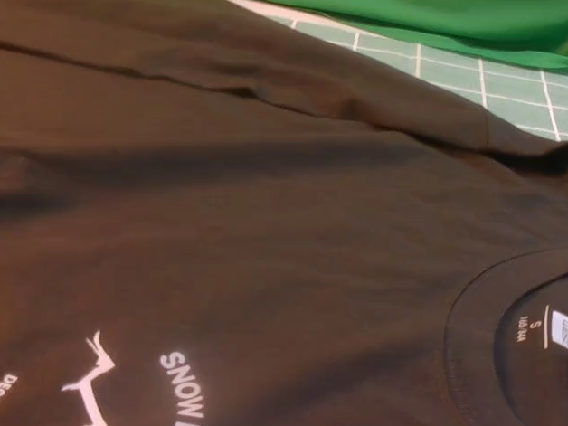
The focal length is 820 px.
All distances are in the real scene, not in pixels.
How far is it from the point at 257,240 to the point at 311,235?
0.089ft

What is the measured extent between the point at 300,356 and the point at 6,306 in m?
0.115

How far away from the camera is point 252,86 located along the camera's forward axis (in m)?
0.514

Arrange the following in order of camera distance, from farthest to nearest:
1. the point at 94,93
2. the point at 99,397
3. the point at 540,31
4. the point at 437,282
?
the point at 540,31 → the point at 94,93 → the point at 437,282 → the point at 99,397

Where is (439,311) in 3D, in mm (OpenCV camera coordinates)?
(69, 45, 364)

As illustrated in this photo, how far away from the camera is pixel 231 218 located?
40.5 centimetres

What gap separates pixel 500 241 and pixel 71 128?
231 mm

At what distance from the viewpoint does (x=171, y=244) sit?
0.383 m

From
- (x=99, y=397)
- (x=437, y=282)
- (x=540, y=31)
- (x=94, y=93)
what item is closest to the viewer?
(x=99, y=397)

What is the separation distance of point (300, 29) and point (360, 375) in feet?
1.183

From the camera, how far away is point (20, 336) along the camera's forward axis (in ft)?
1.078

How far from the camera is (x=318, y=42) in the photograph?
56.2 cm

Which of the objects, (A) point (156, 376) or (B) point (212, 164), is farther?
(B) point (212, 164)

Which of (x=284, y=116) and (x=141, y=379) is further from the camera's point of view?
(x=284, y=116)

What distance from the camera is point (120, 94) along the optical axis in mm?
489

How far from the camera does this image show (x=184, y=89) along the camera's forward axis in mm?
504

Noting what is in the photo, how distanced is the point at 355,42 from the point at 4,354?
1.238ft

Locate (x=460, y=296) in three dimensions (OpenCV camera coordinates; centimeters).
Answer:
(8.2, 3.9, 37.7)

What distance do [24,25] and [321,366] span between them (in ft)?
1.061

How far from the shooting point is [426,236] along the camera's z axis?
0.414 metres

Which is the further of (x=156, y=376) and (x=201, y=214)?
(x=201, y=214)

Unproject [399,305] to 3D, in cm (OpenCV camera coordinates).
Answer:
(5.1, 4.2, 36.5)

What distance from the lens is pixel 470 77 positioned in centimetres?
59.1
